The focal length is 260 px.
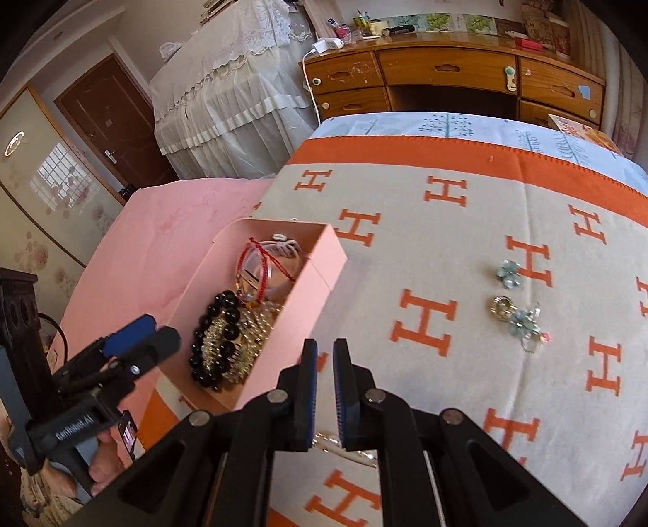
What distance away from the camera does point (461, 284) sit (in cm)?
18.2

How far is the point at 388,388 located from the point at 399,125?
1.223 feet

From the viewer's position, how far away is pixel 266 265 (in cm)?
21.2

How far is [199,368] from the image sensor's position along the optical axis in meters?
0.213

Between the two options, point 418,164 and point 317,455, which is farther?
point 418,164

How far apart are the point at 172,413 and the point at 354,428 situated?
251 millimetres

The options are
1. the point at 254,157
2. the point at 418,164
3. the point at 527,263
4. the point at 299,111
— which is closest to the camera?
the point at 527,263

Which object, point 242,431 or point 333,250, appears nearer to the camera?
point 242,431

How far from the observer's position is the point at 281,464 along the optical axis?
0.148 meters

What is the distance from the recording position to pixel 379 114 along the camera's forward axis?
0.399m

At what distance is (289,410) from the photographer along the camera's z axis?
0.241 ft

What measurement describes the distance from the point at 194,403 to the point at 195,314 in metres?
0.109

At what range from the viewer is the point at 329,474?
0.439 ft

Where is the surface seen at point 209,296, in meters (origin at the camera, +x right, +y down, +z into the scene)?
(-0.124, 0.034, 0.255)

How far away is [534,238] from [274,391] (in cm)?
24.2

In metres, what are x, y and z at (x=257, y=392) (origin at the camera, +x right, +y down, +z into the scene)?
(-0.047, 0.090, 0.158)

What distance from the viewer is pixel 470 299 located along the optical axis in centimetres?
17.2
